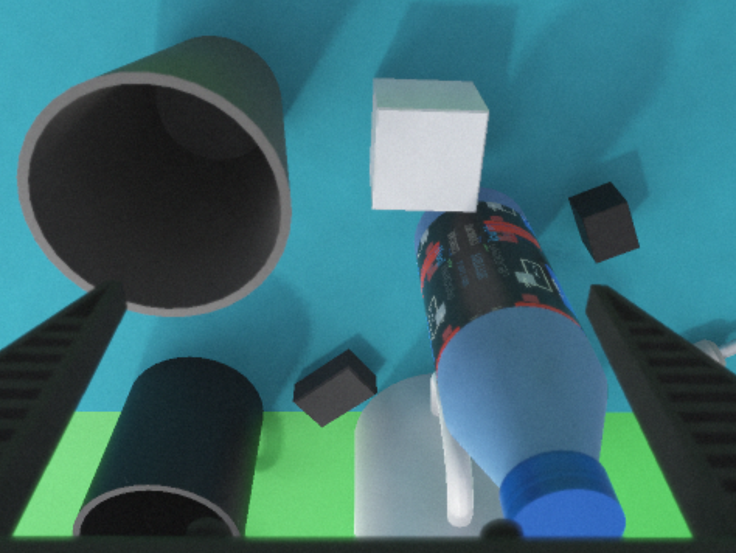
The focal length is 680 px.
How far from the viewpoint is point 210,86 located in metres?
0.178

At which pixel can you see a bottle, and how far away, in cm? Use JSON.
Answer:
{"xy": [516, 370], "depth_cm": 19.8}

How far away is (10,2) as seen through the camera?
253 millimetres

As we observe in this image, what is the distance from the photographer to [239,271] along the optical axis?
0.702ft

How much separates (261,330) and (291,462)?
91 millimetres

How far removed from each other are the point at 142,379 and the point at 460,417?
192 millimetres

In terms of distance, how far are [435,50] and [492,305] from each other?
0.110 m

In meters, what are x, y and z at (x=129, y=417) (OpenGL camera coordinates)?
(-0.109, -0.064, -0.314)

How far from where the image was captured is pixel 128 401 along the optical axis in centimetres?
33.1

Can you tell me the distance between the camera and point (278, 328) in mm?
334

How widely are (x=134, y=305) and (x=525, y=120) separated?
0.173 meters

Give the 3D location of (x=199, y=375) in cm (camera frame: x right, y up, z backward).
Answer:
(-8.2, -4.8, -33.2)

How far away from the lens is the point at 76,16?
256mm

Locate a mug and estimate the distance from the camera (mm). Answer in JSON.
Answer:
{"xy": [177, 449], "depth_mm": 290}

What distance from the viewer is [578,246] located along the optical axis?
1.030 ft

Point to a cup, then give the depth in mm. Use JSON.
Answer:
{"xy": [163, 177], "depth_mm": 259}

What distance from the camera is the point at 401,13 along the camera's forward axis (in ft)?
0.846

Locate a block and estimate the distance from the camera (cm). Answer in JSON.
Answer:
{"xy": [426, 145], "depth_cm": 24.4}
